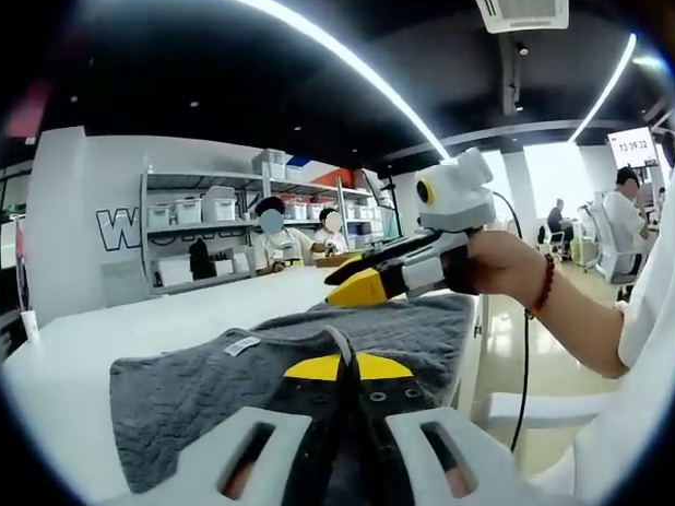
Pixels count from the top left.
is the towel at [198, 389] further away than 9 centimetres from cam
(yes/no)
Yes.

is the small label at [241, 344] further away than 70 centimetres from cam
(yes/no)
No.

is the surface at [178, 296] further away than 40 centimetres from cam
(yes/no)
Yes.

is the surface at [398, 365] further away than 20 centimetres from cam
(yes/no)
No.

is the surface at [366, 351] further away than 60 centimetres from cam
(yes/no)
No.

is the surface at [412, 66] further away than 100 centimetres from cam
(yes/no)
Yes.

